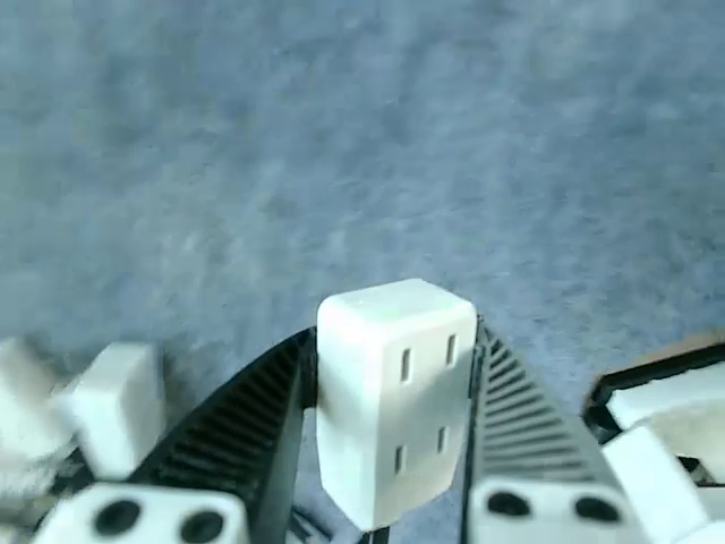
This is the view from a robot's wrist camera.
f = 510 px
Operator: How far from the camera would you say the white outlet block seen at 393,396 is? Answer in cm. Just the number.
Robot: 11.1
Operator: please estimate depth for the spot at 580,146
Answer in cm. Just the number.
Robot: 18.5
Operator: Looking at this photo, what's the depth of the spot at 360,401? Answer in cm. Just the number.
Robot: 11.2
